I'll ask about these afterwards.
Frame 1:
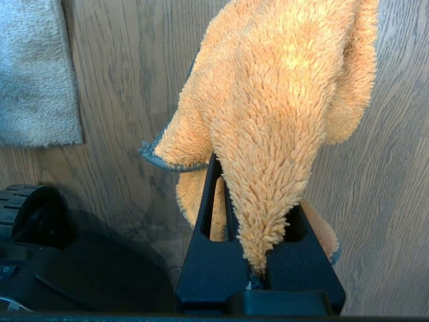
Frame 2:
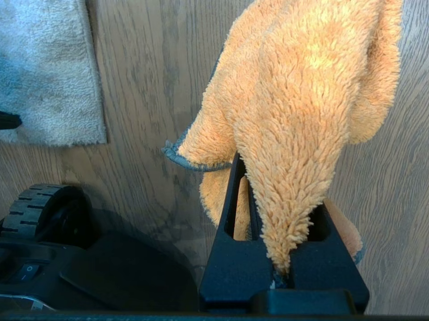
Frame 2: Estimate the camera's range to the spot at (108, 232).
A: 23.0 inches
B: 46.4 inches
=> A: 23.0 inches
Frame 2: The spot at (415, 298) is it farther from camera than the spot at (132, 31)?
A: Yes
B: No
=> A: Yes
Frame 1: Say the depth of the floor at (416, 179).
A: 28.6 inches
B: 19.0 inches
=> B: 19.0 inches
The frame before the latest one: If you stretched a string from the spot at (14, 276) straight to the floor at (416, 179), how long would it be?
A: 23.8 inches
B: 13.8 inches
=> A: 23.8 inches
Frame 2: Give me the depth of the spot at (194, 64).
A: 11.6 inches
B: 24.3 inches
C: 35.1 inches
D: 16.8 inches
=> D: 16.8 inches
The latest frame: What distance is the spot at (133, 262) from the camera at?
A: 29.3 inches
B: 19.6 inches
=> B: 19.6 inches
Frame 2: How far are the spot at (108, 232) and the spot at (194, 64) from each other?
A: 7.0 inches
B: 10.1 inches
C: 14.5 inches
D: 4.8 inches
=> C: 14.5 inches
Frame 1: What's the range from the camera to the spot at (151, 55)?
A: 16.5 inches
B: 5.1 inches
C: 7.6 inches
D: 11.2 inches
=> A: 16.5 inches
